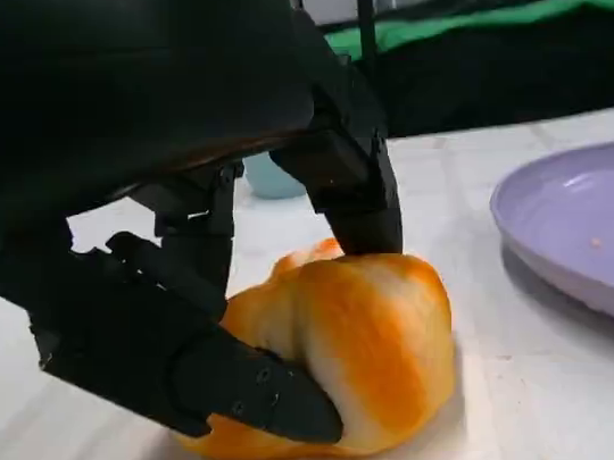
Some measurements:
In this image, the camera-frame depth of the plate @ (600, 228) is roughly 217 millimetres.
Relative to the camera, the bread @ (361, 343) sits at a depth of 115 millimetres.
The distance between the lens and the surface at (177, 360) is 89 millimetres.
